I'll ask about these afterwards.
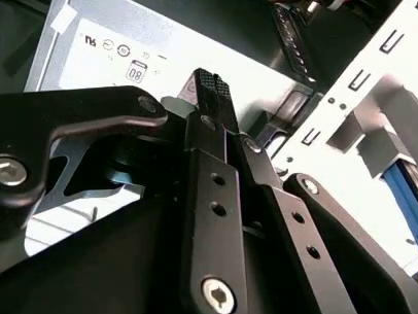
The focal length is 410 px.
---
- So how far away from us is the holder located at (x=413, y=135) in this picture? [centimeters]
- about 35.4 centimeters
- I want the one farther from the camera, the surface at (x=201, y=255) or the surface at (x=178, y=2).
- the surface at (x=178, y=2)
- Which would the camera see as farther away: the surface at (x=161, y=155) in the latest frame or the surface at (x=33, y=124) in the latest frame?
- the surface at (x=161, y=155) in the latest frame
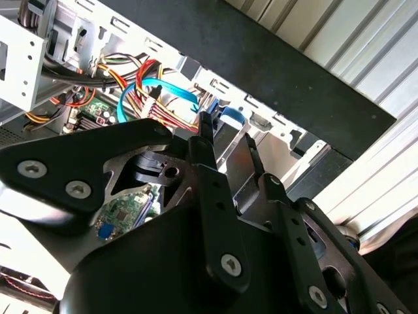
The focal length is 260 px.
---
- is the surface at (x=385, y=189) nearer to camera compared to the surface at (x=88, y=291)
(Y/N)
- N
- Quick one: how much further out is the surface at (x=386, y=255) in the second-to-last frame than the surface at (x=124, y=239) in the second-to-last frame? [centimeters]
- about 2.7 centimeters
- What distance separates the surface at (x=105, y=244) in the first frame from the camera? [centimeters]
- about 7.3 centimeters
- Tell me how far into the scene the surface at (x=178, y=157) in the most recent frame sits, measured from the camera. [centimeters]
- about 11.3 centimeters
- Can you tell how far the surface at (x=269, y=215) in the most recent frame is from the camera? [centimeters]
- about 10.3 centimeters
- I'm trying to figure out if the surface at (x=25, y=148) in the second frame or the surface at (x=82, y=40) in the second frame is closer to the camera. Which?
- the surface at (x=25, y=148) in the second frame
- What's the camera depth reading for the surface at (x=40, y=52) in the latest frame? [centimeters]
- about 17.1 centimeters
